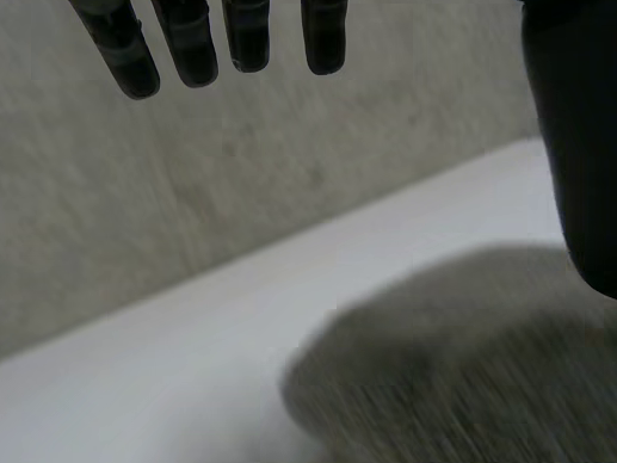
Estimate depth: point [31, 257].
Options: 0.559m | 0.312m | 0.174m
0.559m
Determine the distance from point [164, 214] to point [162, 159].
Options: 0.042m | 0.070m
0.070m
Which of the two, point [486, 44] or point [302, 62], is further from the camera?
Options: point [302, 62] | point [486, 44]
point [486, 44]
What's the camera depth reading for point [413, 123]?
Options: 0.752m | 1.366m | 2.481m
0.752m
